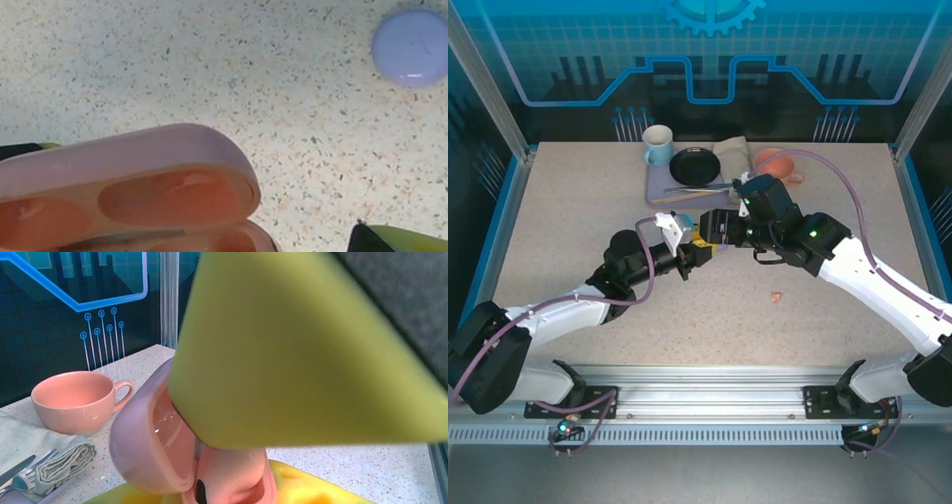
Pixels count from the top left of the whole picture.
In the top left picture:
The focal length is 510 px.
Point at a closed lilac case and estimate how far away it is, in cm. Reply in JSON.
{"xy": [413, 47], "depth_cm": 30.7}
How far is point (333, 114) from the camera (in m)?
0.339
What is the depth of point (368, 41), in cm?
34.1
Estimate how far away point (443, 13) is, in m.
0.323
